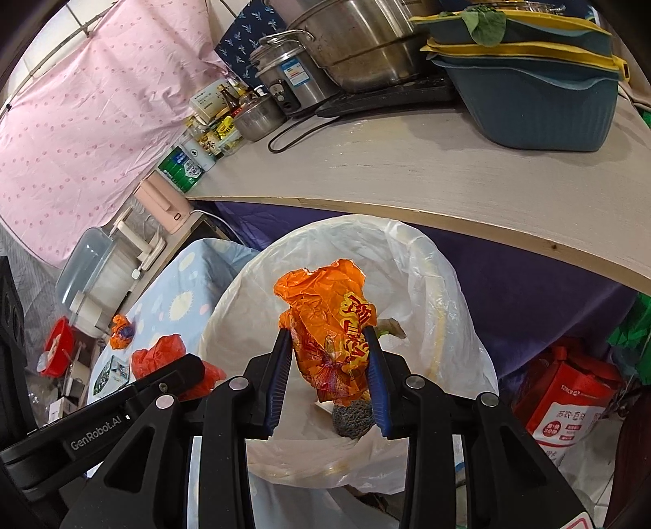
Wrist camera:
Q1. Can you tell me which is farther away, the point at x=252, y=242 or the grey scrubber at x=351, y=419?
A1. point at x=252, y=242

Q2. Report the depth value at the orange printed wrapper at x=329, y=321. Give it in centimeters. No need to be exact. Digits only.
A2. 11

Q3. Compared with the point at x=340, y=171, is the point at x=135, y=158 closer to the camera? Reply YES or NO.
A3. NO

Q4. Camera distance of the point at x=186, y=89? Give it in centimeters. No need to be exact. Digits only.
A4. 82

Q5. Tell me the distance from the viewpoint to the point at x=439, y=193. Give it in centimeters. No need to be exact. Digits only.
A5. 19

Q6. Distance of the point at x=337, y=103 from the lens? Give it in centimeters. No need to be exact. Digits only.
A6. 38

Q7. the depth at the point at x=205, y=308? Give it in centimeters. No need to be exact. Digits only.
A7. 35

